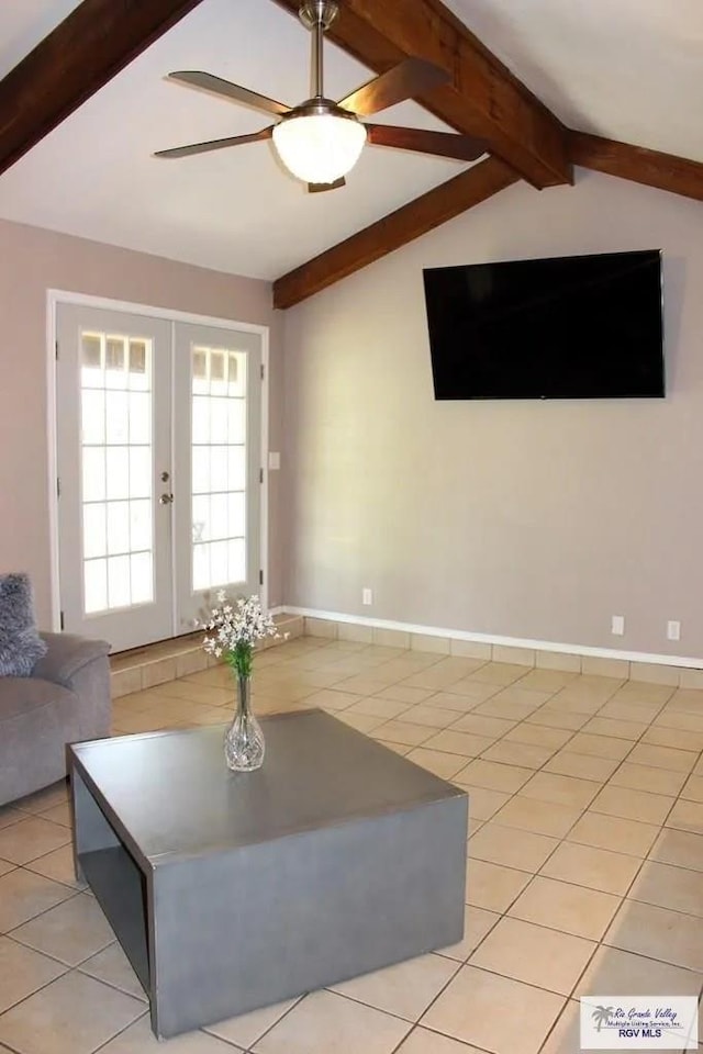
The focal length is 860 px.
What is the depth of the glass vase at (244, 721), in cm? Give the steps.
Edge pixels: (244, 675), (244, 772)
True span ~ 28.7 cm
Apparent span = 772 - 675 = 97 px
Depth = focal length * true span / apparent span = 860 * 28.7 / 97 = 254.5 cm
